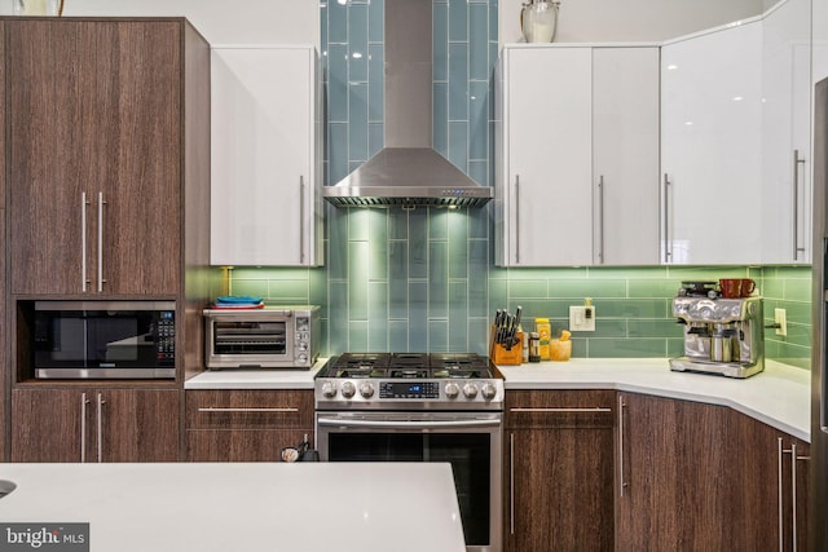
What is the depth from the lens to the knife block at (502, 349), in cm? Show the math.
Edges: (496, 327), (496, 365)
Real size parallel to the image plane ≈ 18.8 cm
Apparent size = 365 − 327 = 38 px
Focal length ≈ 600 px
Depth = focal length × real size / apparent size = 600 × 18.8 / 38 = 296.8 cm
